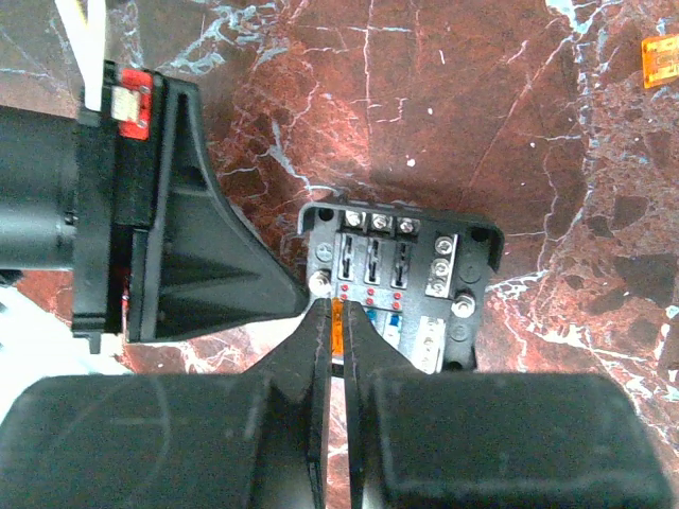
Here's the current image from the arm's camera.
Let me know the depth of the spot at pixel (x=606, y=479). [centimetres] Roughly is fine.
3 cm
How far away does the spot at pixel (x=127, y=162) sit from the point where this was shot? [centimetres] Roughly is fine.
13 cm
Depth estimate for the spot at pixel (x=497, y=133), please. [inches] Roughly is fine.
7 in
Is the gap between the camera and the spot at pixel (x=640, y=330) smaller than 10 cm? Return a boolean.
false
